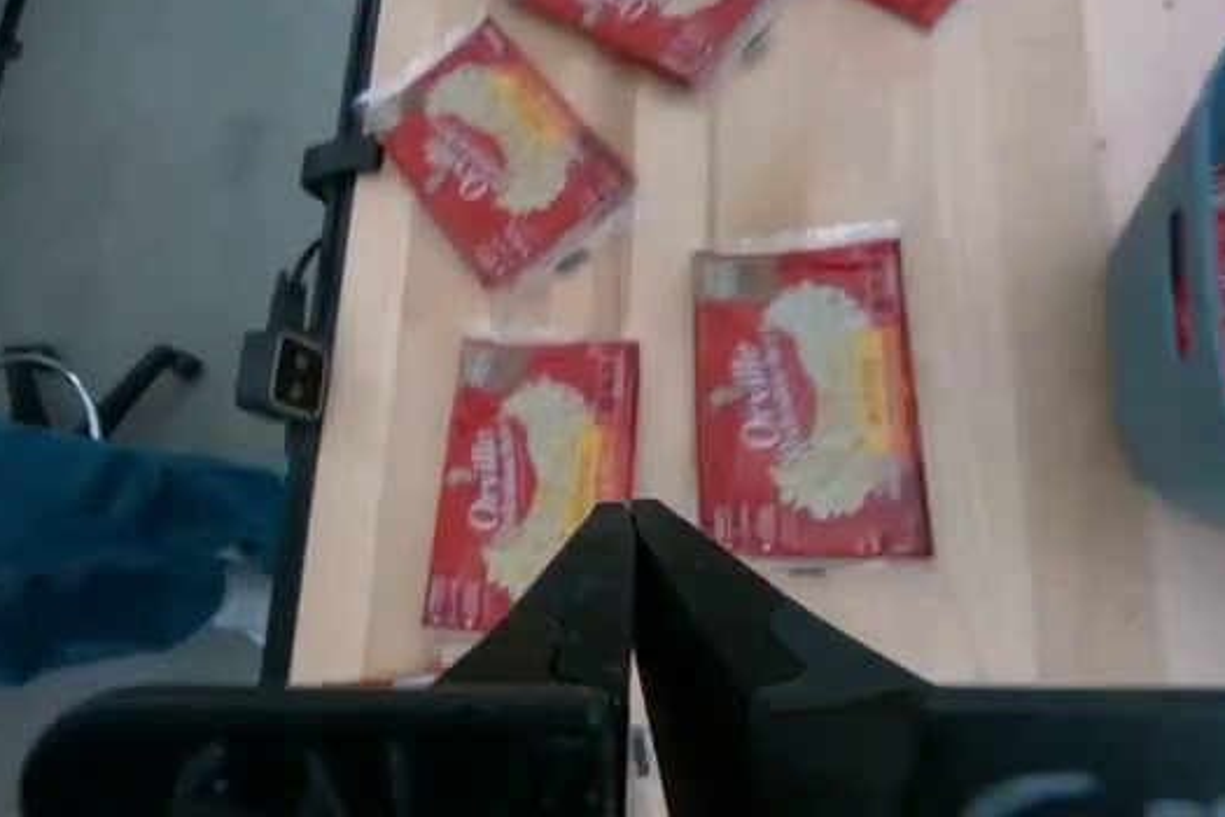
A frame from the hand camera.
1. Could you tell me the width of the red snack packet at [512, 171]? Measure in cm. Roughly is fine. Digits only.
10
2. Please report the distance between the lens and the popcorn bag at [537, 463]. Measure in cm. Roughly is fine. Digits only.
40
